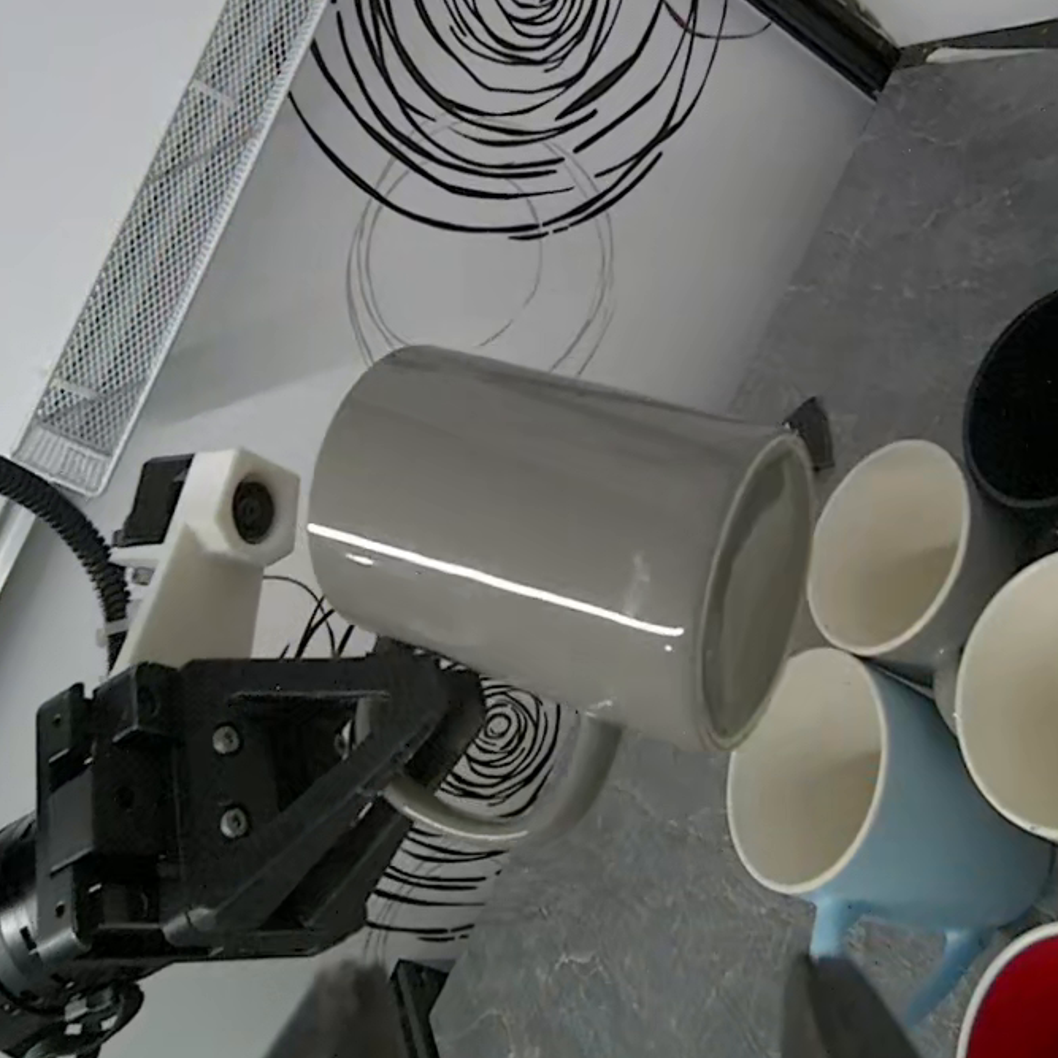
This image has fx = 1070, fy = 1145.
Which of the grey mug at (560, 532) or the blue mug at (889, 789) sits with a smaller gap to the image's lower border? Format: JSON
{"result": "the blue mug"}

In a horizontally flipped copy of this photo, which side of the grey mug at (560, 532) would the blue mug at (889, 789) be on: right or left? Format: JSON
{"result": "left"}

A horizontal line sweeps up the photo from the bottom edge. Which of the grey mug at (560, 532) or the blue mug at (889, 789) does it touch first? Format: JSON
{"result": "the blue mug"}

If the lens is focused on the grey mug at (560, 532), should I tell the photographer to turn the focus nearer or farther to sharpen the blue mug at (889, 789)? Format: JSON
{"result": "farther"}

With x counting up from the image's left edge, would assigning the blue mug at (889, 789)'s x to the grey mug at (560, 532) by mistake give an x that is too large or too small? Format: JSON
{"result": "too large"}

